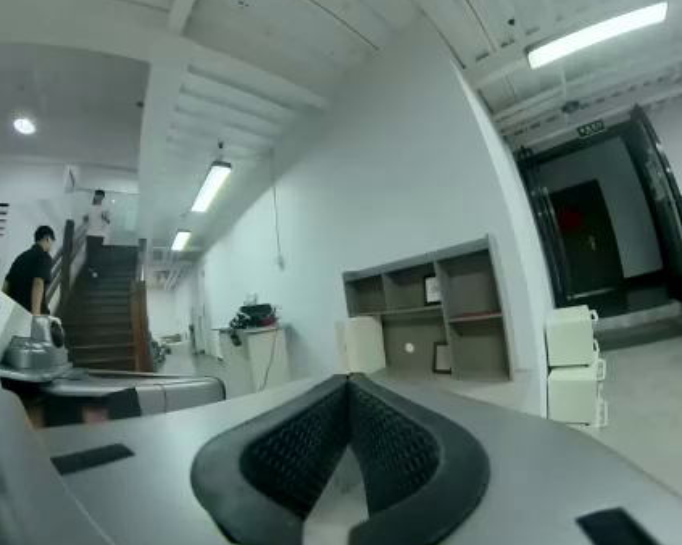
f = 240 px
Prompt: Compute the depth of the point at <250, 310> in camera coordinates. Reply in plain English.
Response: That's 188.2 centimeters.

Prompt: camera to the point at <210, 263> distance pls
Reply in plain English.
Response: About 409.1 centimeters from the camera.

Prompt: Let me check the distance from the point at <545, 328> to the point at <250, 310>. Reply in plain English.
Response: Around 201.2 centimeters.

